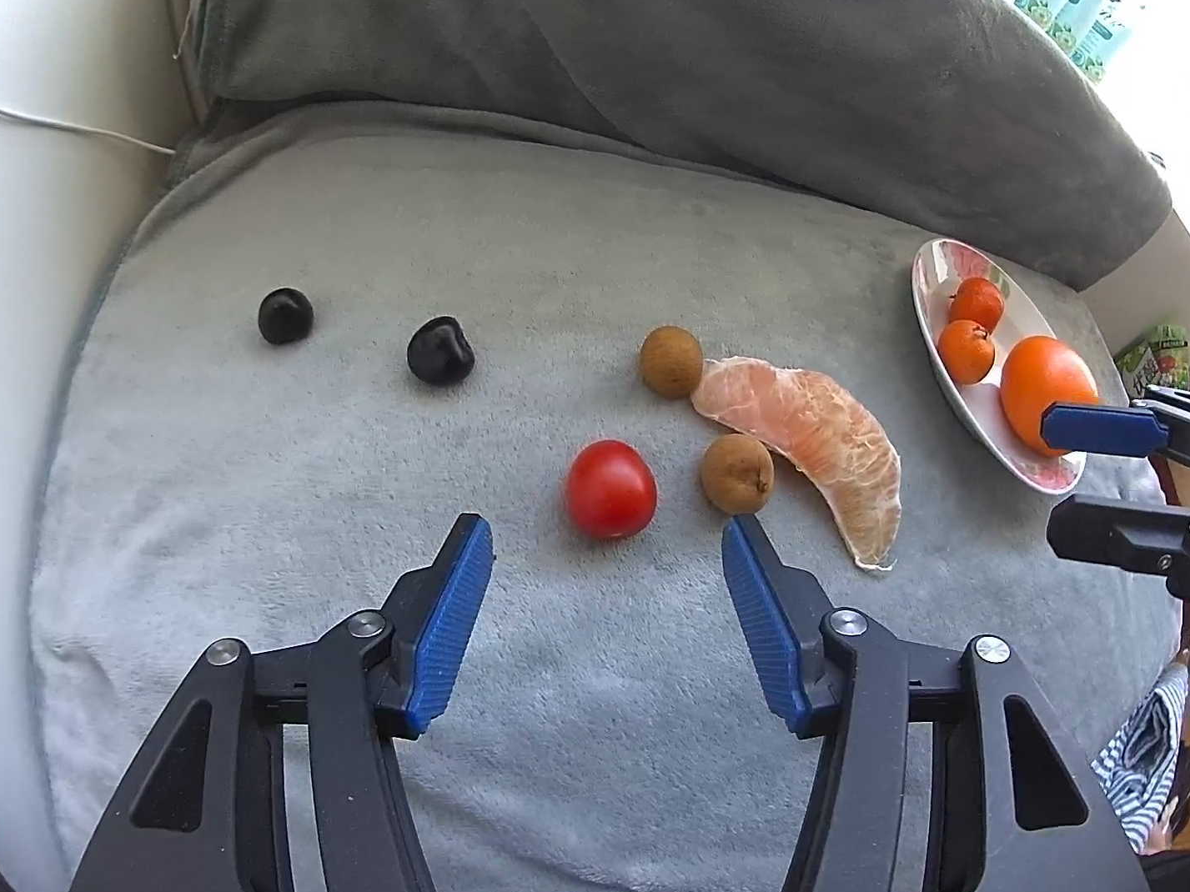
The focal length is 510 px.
At which pixel can you see a red cherry tomato, and how far away, in inches?
(610, 488), 5.8 inches
Any grey-covered back cushion in view?
Yep
Where in the image do you see the peeled citrus segment, and how far from the camera (in inches)?
(810, 438), 7.0 inches
